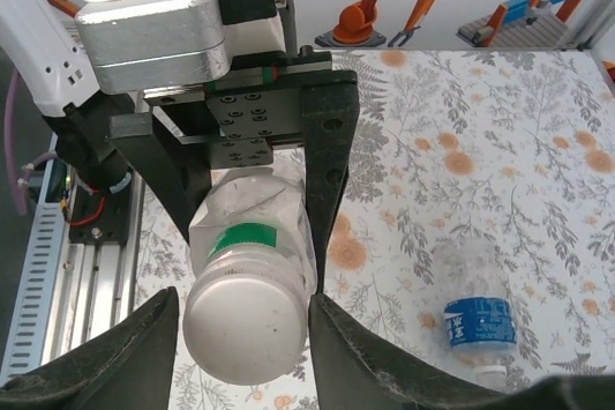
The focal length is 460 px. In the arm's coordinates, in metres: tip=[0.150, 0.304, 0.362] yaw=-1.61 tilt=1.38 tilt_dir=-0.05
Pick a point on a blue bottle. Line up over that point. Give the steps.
Blue bottle: pixel (478, 321)
Going straight down, the gripper lands at: (242, 302)
Gap right in the image ~ 0.247 m
Gap up in the image ~ 0.099 m (as if seen from straight overhead; perspective puts the point's pixel below the landing spot)
Image right, in the arm's axes = (cos(yaw), sin(yaw)) = (cos(-1.61), sin(-1.61)) = (-0.039, -0.999)
Image up, in the arm's axes = (-sin(yaw), cos(yaw)) = (0.999, -0.039)
Move = gap right * image right + gap up * image up = 0.247 * (-0.039, -0.999) + 0.099 * (0.999, -0.039) = (0.089, -0.251) m
Target = tip + move = (0.150, 0.304) + (0.089, -0.251) = (0.239, 0.053) m
Length of the move = sqrt(0.089**2 + (-0.251)**2) = 0.266 m
Already lined up (within 0.02 m)? 0.266 >= 0.02, so no
